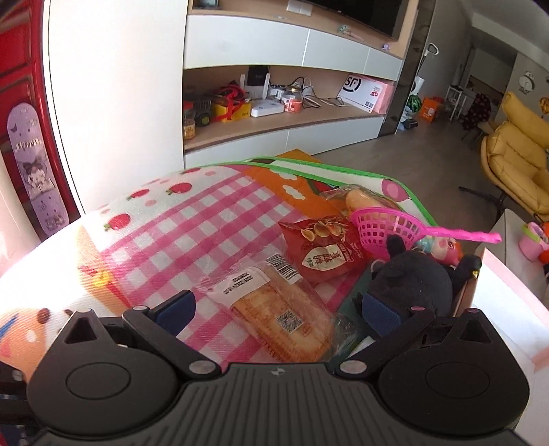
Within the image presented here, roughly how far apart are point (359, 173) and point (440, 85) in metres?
4.628

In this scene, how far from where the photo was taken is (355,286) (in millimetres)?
230

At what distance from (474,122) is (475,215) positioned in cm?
234.2

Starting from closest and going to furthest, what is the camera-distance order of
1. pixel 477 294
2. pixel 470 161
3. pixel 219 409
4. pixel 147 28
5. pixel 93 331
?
pixel 219 409 → pixel 93 331 → pixel 477 294 → pixel 147 28 → pixel 470 161

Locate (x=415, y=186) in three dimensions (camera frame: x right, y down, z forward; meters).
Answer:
(0.905, -0.294, 1.507)

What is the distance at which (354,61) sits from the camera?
3.916ft

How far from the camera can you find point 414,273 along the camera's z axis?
163 mm

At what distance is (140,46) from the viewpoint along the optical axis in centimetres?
51.6

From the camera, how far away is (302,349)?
0.145 metres

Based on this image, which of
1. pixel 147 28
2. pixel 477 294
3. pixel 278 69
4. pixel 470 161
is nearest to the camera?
pixel 477 294

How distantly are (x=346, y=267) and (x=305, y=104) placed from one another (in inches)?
57.61

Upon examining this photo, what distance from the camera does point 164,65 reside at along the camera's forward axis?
2.020 feet

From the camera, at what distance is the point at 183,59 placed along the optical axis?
2.118ft

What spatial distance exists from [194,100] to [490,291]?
1104mm

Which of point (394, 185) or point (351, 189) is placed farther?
point (394, 185)

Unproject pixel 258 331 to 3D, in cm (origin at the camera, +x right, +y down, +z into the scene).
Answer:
(-1.2, 6.1, 14.8)

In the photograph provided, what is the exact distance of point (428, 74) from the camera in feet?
8.734

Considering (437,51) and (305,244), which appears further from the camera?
(437,51)

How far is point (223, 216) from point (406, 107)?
8.341 ft

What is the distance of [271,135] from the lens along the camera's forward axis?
116.2 cm

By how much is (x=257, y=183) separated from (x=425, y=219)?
24.0 centimetres

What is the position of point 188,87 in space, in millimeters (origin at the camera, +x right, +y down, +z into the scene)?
(-404, -647, 970)

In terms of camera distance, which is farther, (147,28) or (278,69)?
(278,69)
